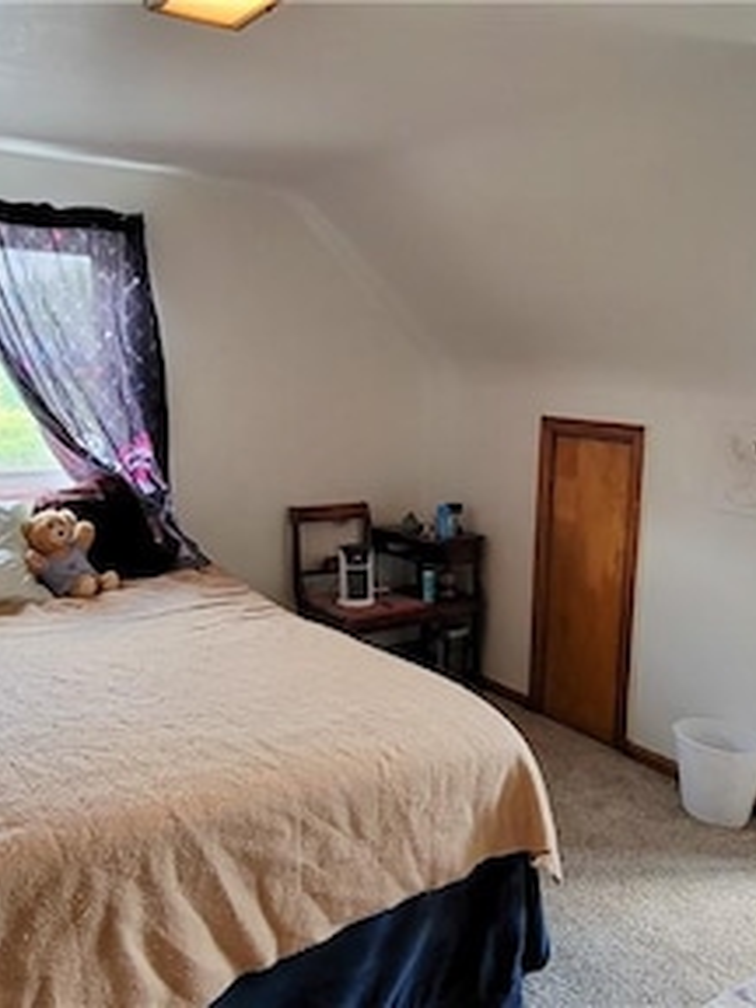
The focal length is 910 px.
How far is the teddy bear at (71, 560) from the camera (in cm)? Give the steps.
Opposite edges: (29, 571), (116, 572)
True size ≈ 28.4 cm
Size in the image = √((116 − 29)² + (572 − 571)²) = 87 px
Depth = focal length × true size / size in the image = 910 × 28.4 / 87 = 297.1 cm
